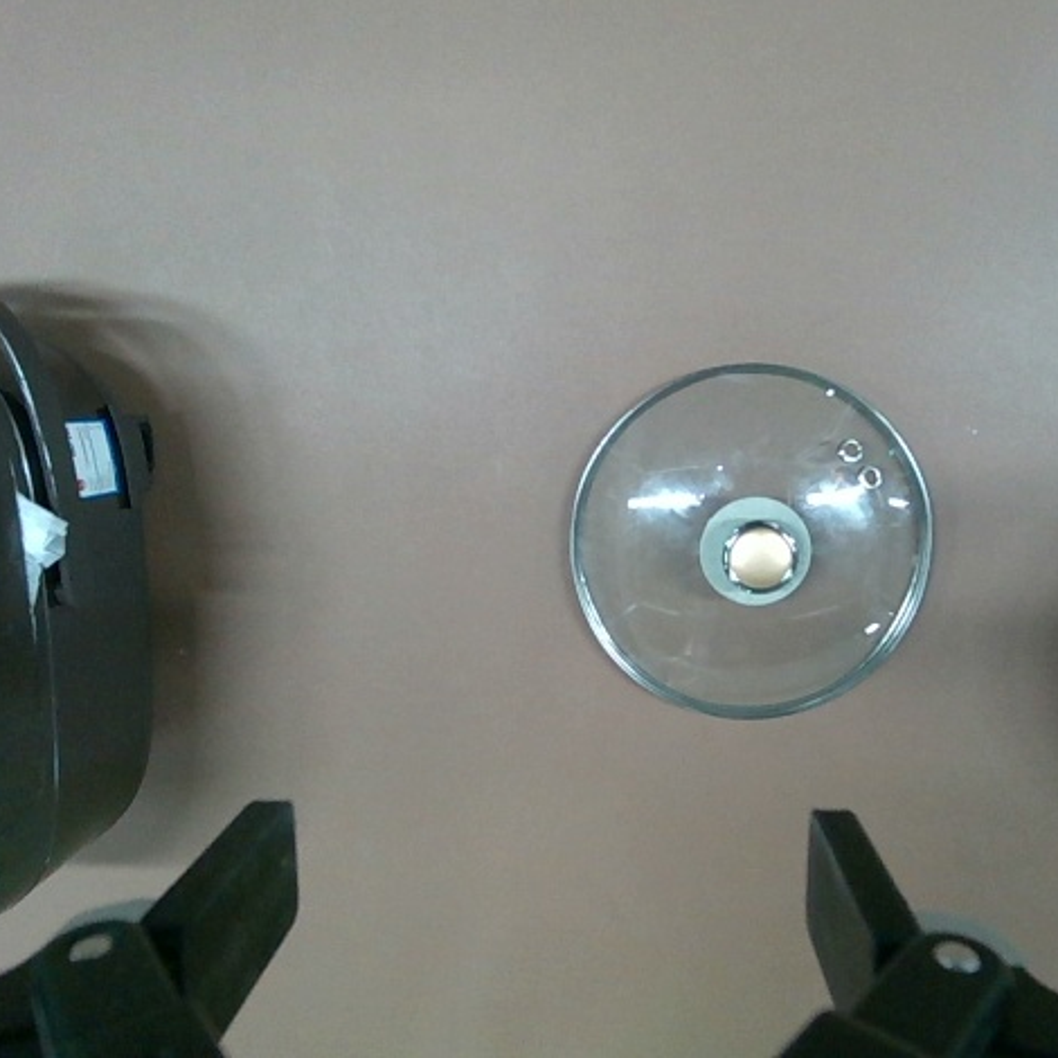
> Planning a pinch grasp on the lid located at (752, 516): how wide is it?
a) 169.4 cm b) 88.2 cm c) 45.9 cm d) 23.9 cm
d
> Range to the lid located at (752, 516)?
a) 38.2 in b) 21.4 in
b
